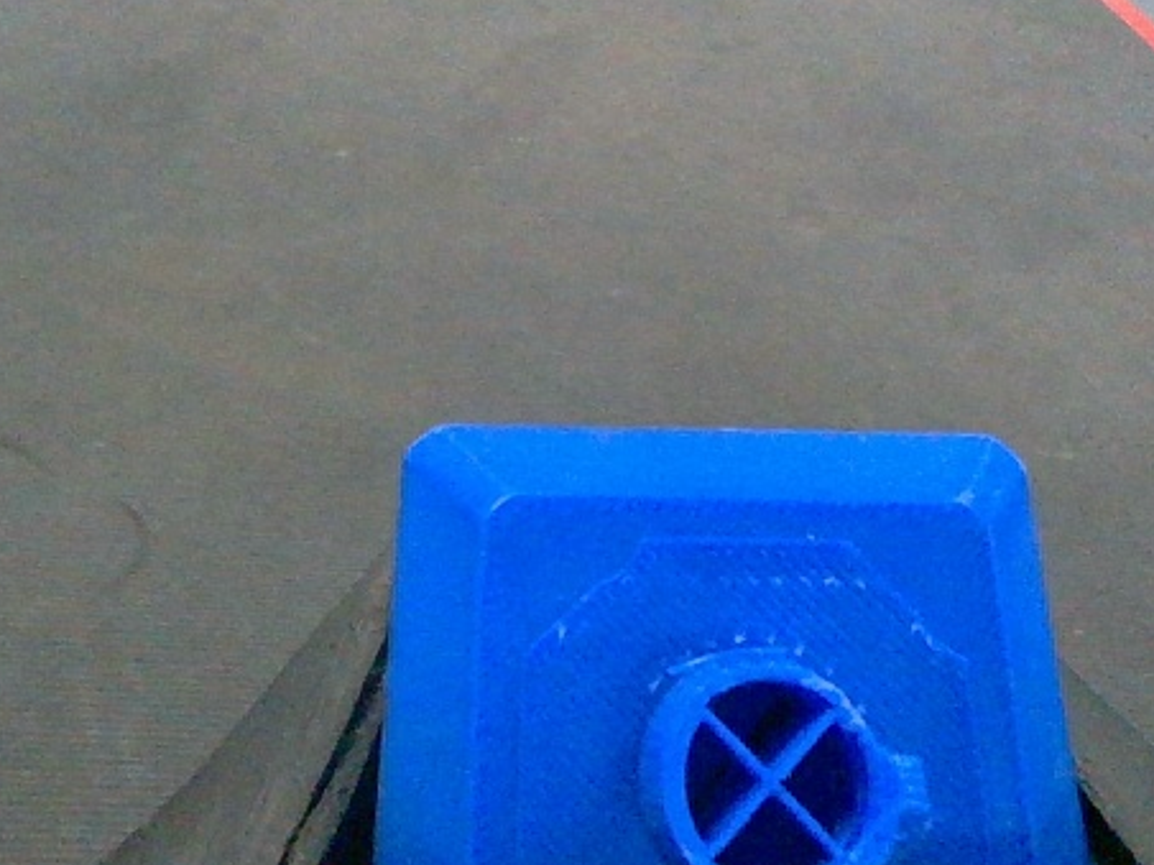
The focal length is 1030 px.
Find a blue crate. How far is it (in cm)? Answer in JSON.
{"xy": [734, 667], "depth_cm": 6.7}
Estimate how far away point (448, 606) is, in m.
0.067
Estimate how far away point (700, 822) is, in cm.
6.6
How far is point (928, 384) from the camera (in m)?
0.470
